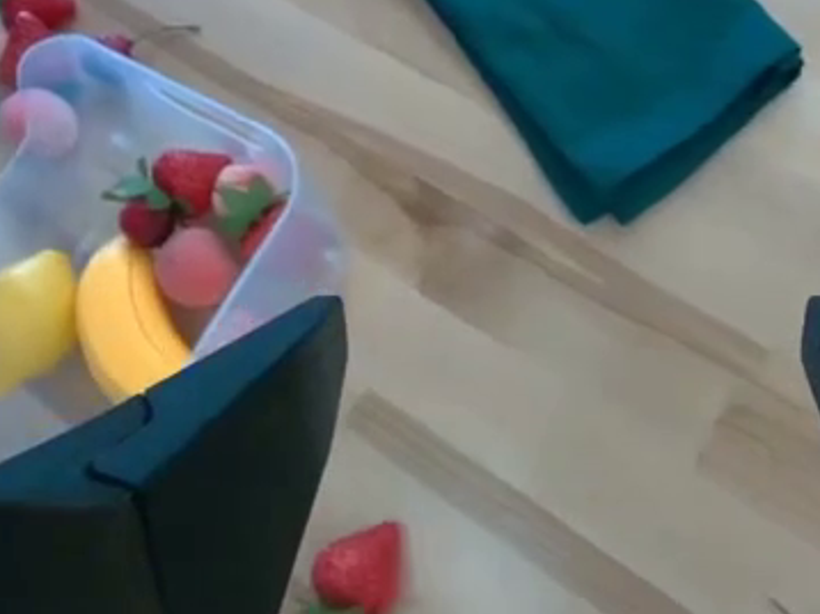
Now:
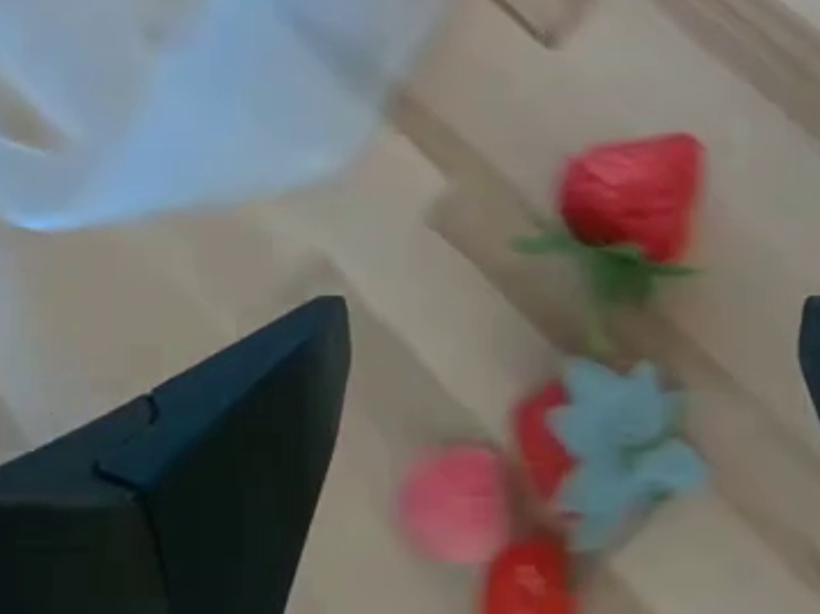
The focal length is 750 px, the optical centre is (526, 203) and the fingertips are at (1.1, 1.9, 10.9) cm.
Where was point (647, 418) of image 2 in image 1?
out of view
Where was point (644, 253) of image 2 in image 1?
[366, 611]
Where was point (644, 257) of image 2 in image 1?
[365, 613]
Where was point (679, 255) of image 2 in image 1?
[390, 607]
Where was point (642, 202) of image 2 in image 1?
[363, 578]
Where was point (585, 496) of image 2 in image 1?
out of view
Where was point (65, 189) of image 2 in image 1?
out of view
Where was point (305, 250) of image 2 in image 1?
out of view
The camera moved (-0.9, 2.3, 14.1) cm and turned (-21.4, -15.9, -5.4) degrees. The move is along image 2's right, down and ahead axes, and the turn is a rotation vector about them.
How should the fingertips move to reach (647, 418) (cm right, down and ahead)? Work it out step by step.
In image 1: out of view, so can't triangulate
Depth: about 17.1 cm
Right of the camera = (x - centre x) * depth / focal length = (647 - 526) * 17.1 / 750 = 2.8 cm
Down from the camera = (y - centre y) * depth / focal length = (418 - 203) * 17.1 / 750 = 4.9 cm
Offset = (right, down, depth) - fingertips = (2.8, 4.9, 17.1) - (1.1, 1.9, 10.9) = (1.7, 3.0, 6.2) cm
Is that point where the fingertips would close? no
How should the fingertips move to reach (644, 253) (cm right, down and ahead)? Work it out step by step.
In image 1: (366, 611)
Lens distortion: too large to triangulate
Depth: about 16.3 cm
Right of the camera = (x - centre x) * depth / focal length = (644 - 526) * 16.3 / 750 = 2.6 cm
Down from the camera = (y - centre y) * depth / focal length = (253 - 203) * 16.3 / 750 = 1.1 cm
Offset = (right, down, depth) - fingertips = (2.6, 1.1, 16.3) - (1.1, 1.9, 10.9) = (1.5, -0.8, 5.4) cm
Is that point where the fingertips would close? no
